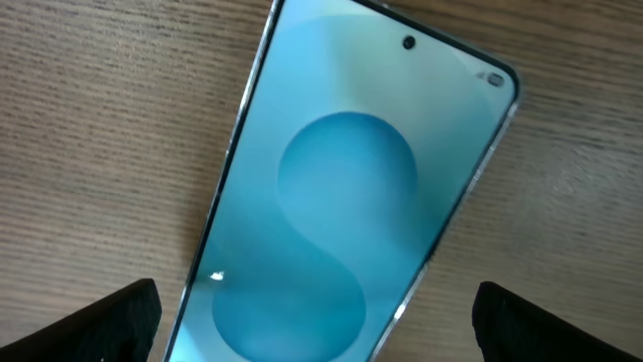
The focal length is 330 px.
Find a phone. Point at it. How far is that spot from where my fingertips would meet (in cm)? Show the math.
Where the fingertips would meet: pixel (318, 297), depth ≈ 9.5 cm
Phone: pixel (378, 104), depth ≈ 8.9 cm
Ahead = object depth - fingertip depth = 8.9 - 9.5 = -0.6 cm
Right of the fingertips ≈ 1.6 cm
Down from the fingertips ≈ -5.5 cm
Distance = sqrt(ahead^2 + right^2 + down^2) = sqrt((-0.6)^2 + 1.6^2 + (-5.5)^2) = 5.8 cm
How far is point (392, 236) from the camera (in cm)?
10.1
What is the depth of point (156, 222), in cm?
10.5
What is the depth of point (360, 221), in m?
0.099
